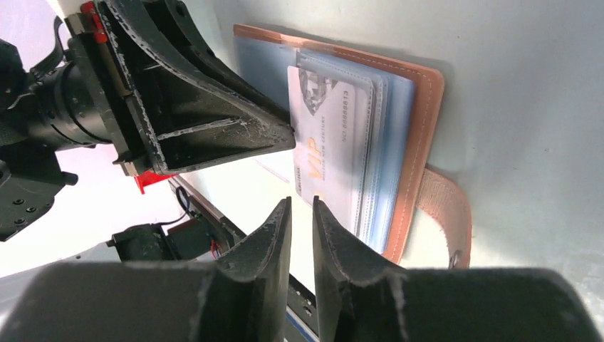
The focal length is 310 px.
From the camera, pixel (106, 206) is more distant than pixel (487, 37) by 23.4 inches.
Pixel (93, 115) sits 7.4 inches from the camera.
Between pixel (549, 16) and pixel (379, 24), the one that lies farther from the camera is pixel (379, 24).
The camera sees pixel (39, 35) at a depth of 21.8 inches.
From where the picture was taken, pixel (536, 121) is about 3.7 inches away.
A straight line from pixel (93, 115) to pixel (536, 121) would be 8.9 inches long.
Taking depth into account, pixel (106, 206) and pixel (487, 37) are 31.2 inches apart.
